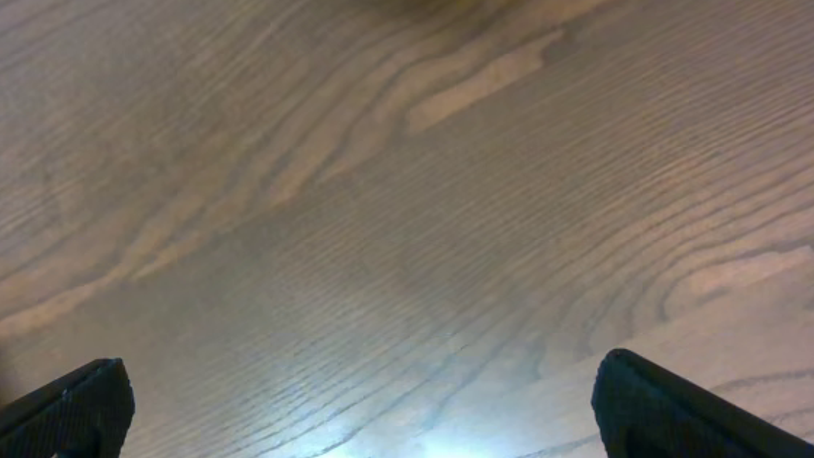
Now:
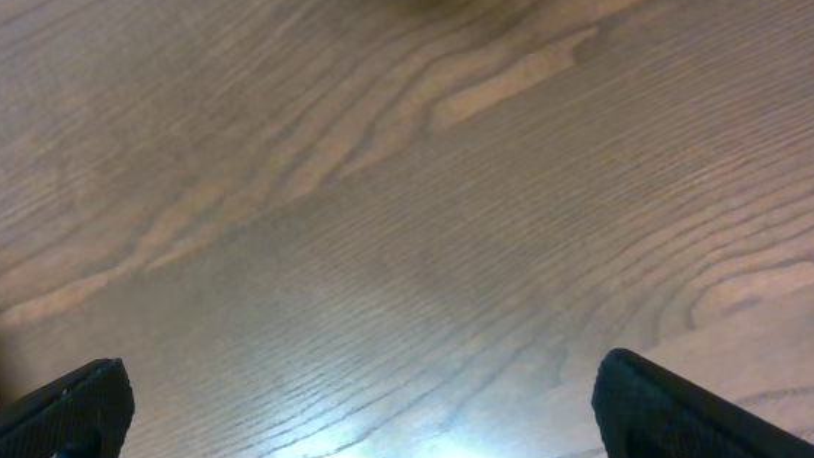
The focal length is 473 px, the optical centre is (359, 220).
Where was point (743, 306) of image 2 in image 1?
[713, 296]
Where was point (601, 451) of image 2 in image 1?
[583, 446]
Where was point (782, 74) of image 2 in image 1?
[741, 71]
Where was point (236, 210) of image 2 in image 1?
[218, 217]
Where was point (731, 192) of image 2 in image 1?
[698, 186]
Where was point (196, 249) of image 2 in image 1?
[181, 257]
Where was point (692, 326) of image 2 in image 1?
[665, 318]
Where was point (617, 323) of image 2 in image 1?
[592, 317]
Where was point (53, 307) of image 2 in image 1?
[41, 319]
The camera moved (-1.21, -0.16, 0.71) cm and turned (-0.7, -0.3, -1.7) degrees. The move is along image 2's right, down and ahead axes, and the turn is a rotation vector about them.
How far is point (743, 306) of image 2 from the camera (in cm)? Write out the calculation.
In image 1: (713, 296)
Lens distortion: small
Without the rotation = (713, 296) rotated by (0.7, 0.3, 1.7) degrees = (714, 301)
Parallax in x = 714 - 743 = -29 px
Pixels from centre = 714 - 359 = 355 px
Depth = (focal length · move right - pixels from centre · move ahead) / parallax = (473 · (-1.21) - 355 · 0.71) / (-29) = (-572.33 - 252.05) / (-29) = -824.38 / (-29) = 28.4 cm
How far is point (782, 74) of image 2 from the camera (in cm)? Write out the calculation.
In image 1: (741, 71)
Lens distortion: small
Without the rotation = (741, 71) rotated by (0.7, 0.3, 1.7) degrees = (751, 76)
Parallax in x = 751 - 782 = -31 px
Pixels from centre = 751 - 359 = 392 px
Depth = (focal length · move right - pixels from centre · move ahead) / parallax = (473 · (-1.21) - 392 · 0.71) / (-31) = (-572.33 - 278.32) / (-31) = -850.65 / (-31) = 27.4 cm
